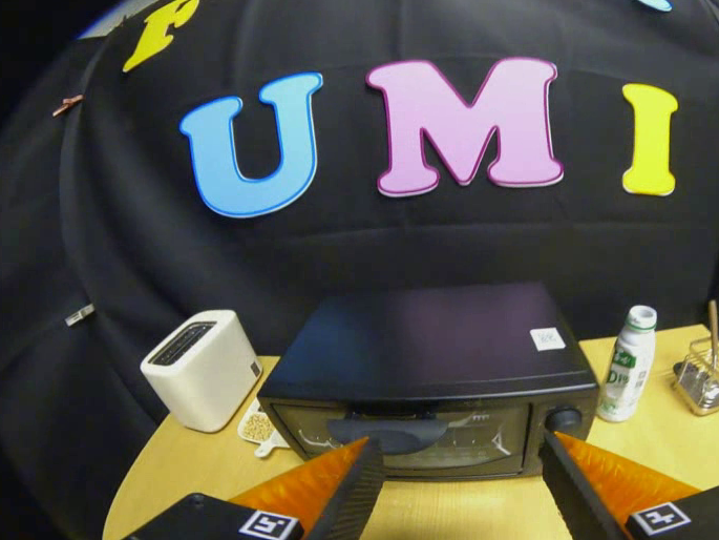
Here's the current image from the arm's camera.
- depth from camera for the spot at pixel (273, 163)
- Approx. 0.704 m.
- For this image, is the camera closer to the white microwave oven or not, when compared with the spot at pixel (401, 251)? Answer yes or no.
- Not in frame.
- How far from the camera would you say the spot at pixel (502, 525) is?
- Approx. 0.249 m.
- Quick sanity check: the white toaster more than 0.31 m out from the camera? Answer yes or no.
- Yes.
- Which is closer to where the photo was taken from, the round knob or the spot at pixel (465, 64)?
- The round knob.
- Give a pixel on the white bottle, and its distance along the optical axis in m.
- (630, 364), 0.289 m
